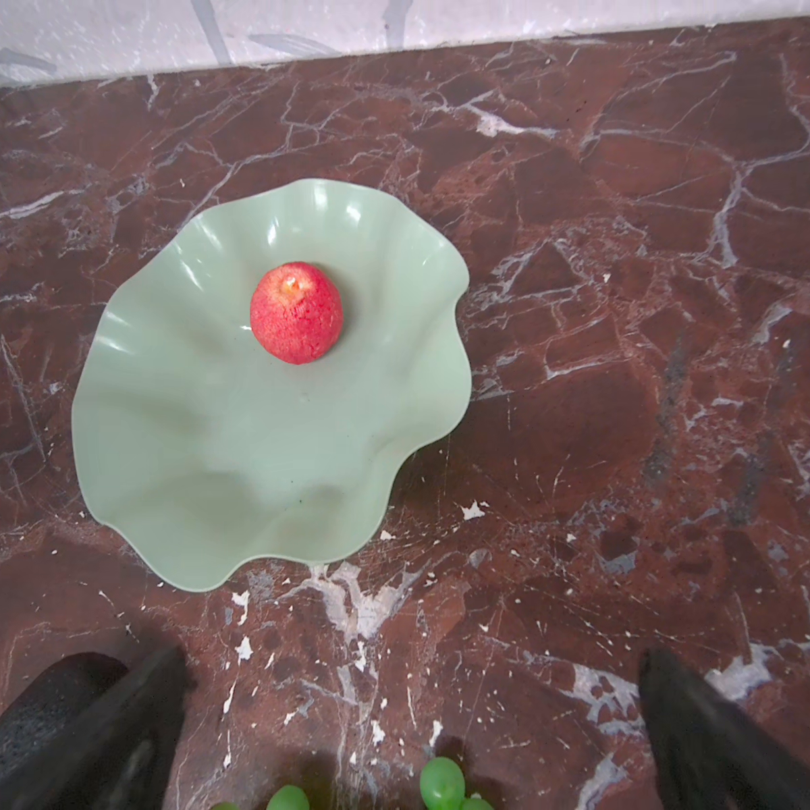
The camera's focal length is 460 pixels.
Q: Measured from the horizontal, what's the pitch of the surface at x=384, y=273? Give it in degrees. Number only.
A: 52
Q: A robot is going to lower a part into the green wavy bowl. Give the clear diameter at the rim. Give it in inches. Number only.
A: 8.2
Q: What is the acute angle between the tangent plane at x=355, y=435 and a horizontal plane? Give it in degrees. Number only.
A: 4
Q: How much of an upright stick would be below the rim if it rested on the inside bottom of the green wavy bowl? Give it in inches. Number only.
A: 2.3
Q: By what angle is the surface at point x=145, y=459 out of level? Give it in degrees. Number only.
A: 58
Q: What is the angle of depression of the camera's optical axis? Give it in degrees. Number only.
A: 63
